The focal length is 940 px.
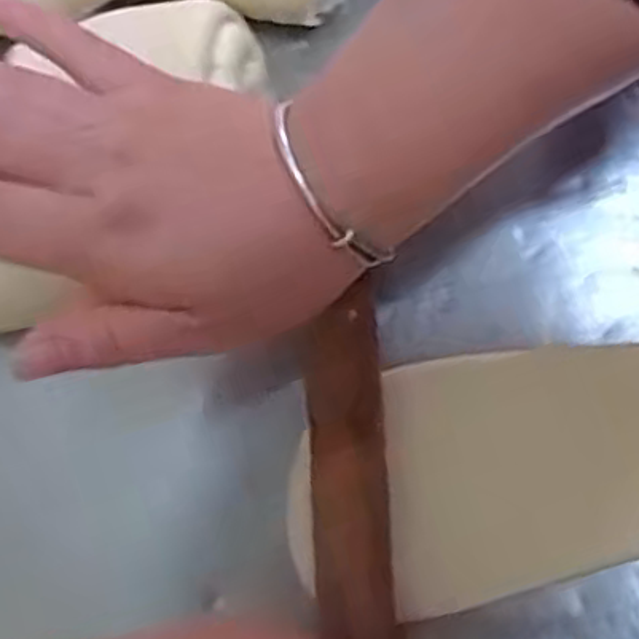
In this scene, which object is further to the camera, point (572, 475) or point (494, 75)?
point (572, 475)

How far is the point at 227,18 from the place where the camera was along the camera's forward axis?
363 millimetres

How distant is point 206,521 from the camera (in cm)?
37.6

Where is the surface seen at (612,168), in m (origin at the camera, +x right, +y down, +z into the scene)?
(0.118, -0.061, 0.360)

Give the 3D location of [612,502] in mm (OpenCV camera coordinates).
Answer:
(103, 64, 322)

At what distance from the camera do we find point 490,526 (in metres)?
0.328

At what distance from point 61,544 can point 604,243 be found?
23.7 centimetres

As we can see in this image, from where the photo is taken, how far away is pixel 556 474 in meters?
0.328

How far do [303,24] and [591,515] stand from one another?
0.226 metres

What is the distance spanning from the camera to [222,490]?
0.375 m

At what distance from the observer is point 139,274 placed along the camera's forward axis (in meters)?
0.284

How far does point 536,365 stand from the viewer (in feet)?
1.112

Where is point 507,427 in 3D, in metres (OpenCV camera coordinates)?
(0.068, 0.039, 0.336)

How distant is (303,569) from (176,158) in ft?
0.484

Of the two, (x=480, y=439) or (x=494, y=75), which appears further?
(x=480, y=439)

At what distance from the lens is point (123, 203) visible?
279mm

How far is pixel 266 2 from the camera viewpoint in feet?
1.246

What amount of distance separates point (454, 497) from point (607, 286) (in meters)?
0.102

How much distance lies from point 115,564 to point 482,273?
6.93 inches

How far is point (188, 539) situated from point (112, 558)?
1.13 inches
